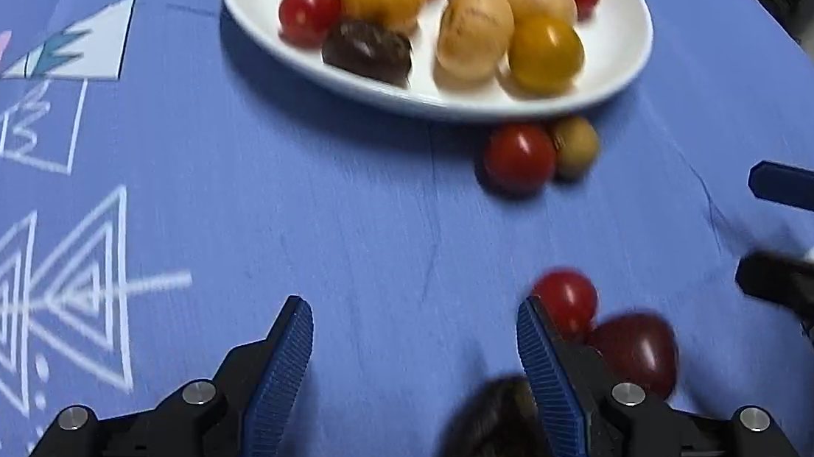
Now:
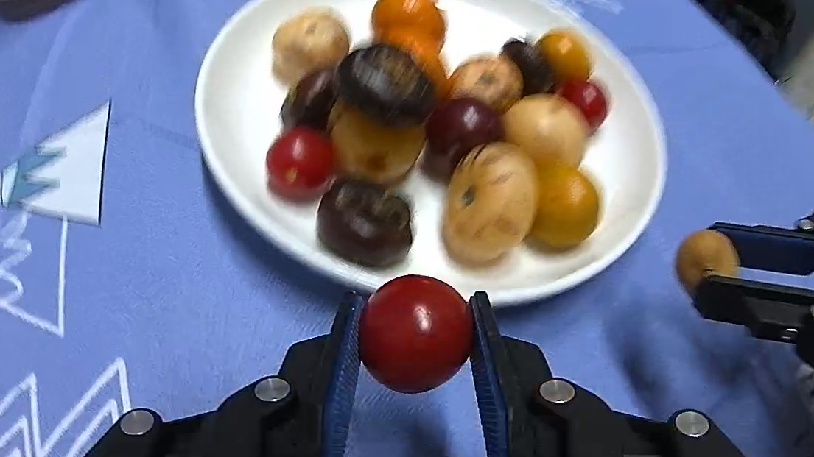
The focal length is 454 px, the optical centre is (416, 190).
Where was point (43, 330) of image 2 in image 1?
[51, 172]
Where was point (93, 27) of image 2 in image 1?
out of view
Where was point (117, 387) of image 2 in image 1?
[116, 213]
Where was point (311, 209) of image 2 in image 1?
[318, 48]
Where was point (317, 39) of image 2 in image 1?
out of view
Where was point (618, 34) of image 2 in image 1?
out of view
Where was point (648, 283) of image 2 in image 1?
[641, 146]
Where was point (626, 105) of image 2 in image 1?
out of view
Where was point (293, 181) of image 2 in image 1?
[302, 22]
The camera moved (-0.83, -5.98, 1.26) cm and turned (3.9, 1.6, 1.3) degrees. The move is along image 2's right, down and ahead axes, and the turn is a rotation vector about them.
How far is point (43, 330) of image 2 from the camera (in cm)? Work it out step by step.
In image 1: (51, 172)
Lens distortion: too large to triangulate
Depth ≈ 15.1 cm
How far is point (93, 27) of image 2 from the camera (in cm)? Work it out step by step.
In image 1: out of view, so can't triangulate
Depth ≈ 28.1 cm
